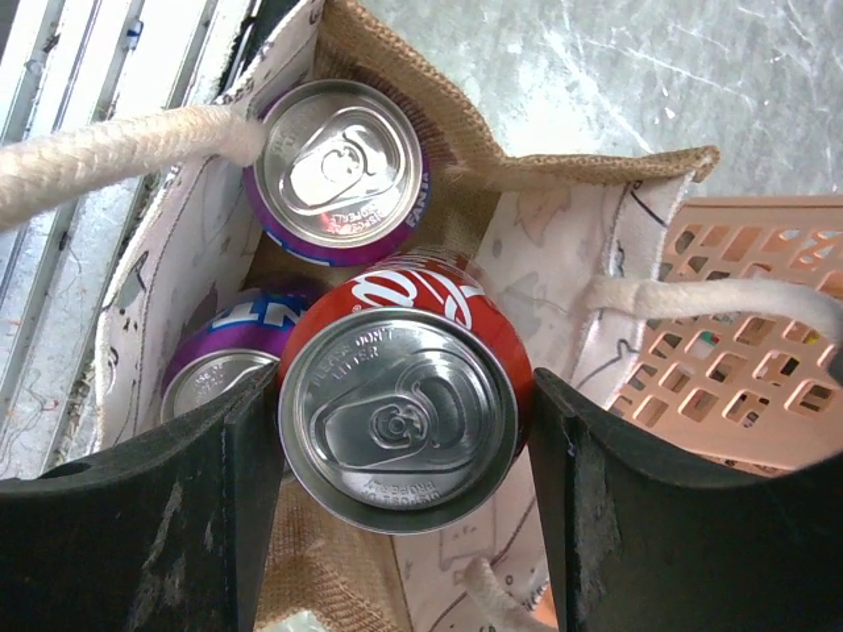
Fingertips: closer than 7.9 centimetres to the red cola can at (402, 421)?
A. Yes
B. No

A.

